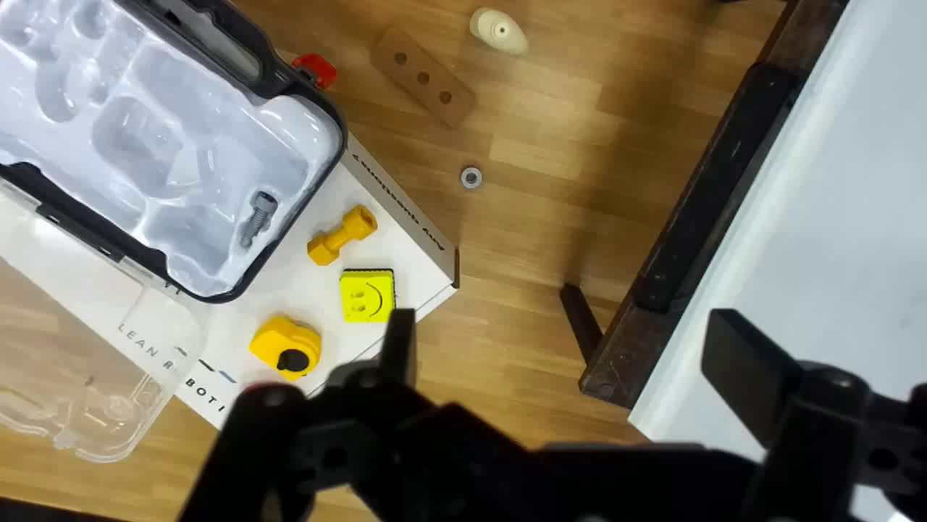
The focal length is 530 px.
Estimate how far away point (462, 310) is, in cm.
67.4
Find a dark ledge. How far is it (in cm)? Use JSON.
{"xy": [716, 188], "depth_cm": 39.8}
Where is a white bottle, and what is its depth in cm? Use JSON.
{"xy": [500, 32], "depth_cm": 47.3}
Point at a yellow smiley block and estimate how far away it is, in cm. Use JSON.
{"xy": [367, 296], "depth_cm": 52.4}
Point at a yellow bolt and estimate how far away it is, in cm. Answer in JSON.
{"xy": [342, 235], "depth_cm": 50.4}
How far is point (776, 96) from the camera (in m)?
0.375
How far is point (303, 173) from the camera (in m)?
0.454
